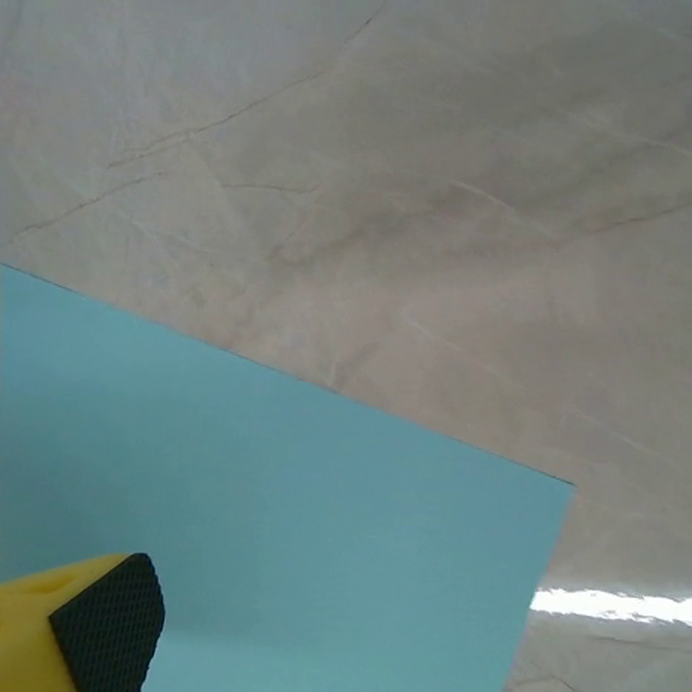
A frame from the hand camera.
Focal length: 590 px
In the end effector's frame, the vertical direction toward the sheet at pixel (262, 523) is down.
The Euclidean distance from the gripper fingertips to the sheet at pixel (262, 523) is 3.7 in.
